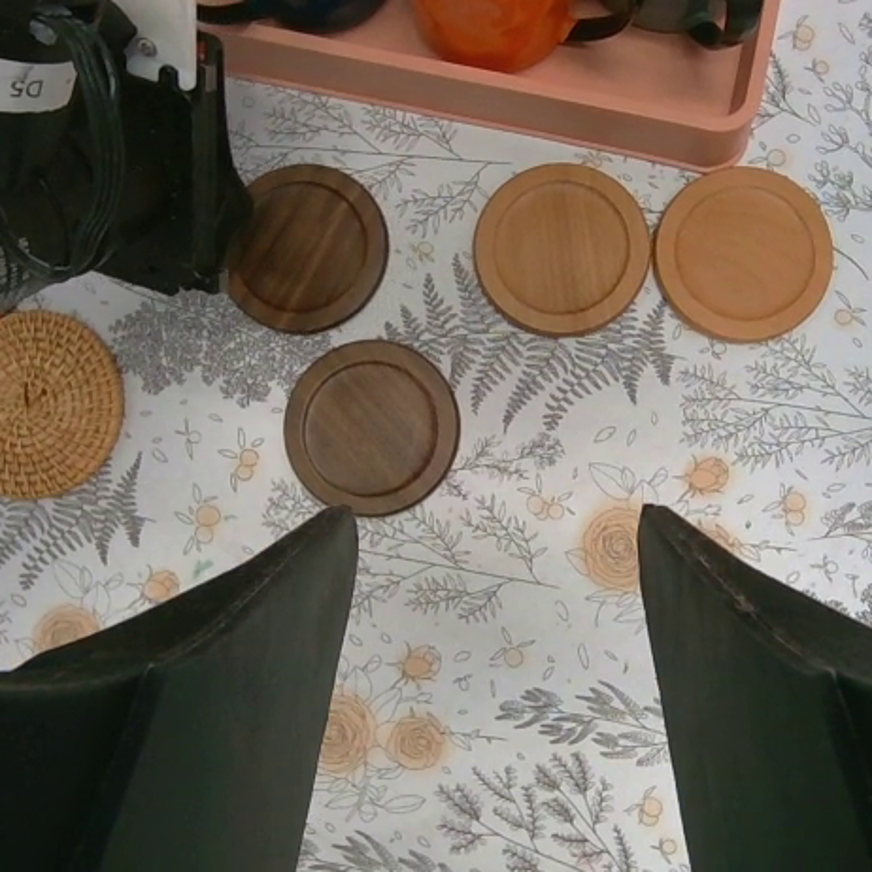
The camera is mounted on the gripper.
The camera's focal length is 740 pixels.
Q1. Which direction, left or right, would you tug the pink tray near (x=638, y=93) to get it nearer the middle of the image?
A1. left

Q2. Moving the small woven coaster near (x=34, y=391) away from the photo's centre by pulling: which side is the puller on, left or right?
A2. left

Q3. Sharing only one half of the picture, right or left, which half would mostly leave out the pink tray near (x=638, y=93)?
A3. left

